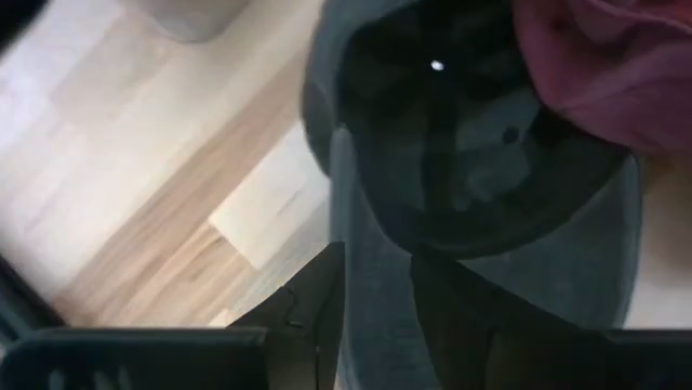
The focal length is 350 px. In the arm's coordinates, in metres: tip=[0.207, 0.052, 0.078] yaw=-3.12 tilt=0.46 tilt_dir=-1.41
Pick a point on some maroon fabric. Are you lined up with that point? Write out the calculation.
Maroon fabric: at (616, 65)
Going straight down, the gripper lands at: (377, 248)
Gap right in the picture ≈ 0.099 m
Gap up in the picture ≈ 0.077 m
Picture right, in the arm's axes = (cos(yaw), sin(yaw)) = (cos(-3.12), sin(-3.12)) = (-1.000, -0.022)
Picture up, in the arm's axes = (-sin(yaw), cos(yaw)) = (0.022, -1.000)
Move = gap right · picture right + gap up · picture up = 0.099 · (-1.000, -0.022) + 0.077 · (0.022, -1.000) = (-0.097, -0.079) m
Goal = tip + move = (0.207, 0.052) + (-0.097, -0.079) = (0.110, -0.027) m
Length of the move = √((-0.097)² + (-0.079)²) = 0.125 m
Lined up (within 0.02 m)? 0.125 ≥ 0.02, so no
